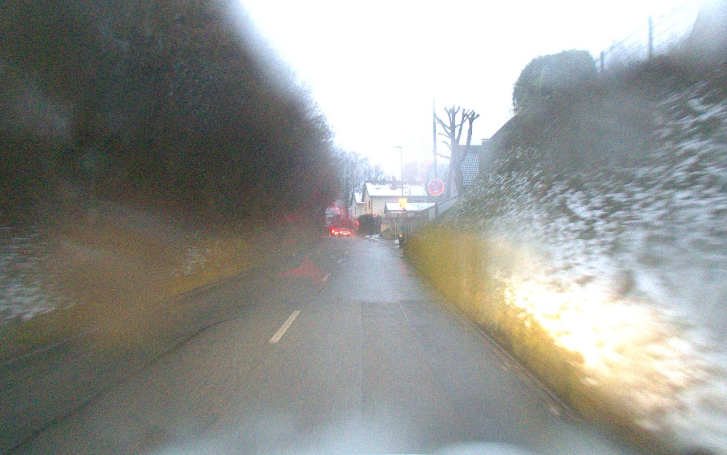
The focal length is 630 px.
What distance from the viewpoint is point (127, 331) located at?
33.2 ft

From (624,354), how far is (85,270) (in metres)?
8.87

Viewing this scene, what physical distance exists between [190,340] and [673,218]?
6.27 meters

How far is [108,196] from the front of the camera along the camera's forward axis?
14736 millimetres

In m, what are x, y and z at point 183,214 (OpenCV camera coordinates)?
(-5.52, -0.37, 19.42)

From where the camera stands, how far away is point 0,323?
768 centimetres

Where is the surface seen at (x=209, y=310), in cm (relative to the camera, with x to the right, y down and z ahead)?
(-293, 150, 1205)

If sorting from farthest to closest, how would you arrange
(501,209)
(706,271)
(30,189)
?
(501,209) > (30,189) > (706,271)

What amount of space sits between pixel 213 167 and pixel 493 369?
1837 centimetres

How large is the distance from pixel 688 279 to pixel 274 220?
30636mm

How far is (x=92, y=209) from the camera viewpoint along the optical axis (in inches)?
538

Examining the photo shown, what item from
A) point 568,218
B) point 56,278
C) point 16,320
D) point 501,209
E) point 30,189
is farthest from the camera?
point 501,209

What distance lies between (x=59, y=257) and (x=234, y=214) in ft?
56.8

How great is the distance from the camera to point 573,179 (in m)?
10.0

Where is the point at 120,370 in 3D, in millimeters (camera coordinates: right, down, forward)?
(-2748, 1535, 7155)

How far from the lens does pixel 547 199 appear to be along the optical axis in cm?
1039

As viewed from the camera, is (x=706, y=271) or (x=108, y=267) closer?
(x=706, y=271)

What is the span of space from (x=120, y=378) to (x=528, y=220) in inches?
266

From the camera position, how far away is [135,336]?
956 centimetres

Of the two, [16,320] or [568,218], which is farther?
[568,218]

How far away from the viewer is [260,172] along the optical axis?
29.9 metres

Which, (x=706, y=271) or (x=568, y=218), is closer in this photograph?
(x=706, y=271)

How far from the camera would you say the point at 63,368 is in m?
7.29
